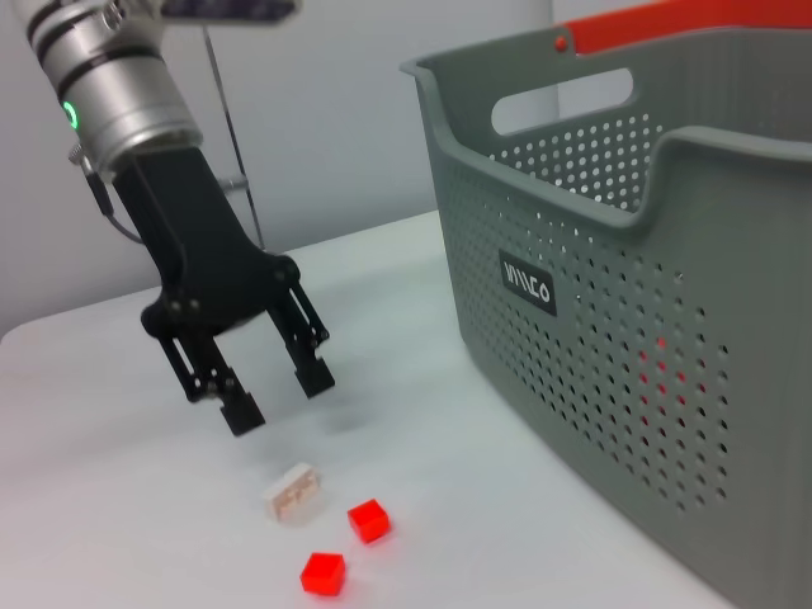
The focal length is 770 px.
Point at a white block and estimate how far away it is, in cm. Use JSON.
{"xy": [291, 492], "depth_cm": 42.5}
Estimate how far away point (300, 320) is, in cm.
42.5
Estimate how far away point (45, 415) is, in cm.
56.2
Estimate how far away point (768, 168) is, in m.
0.213
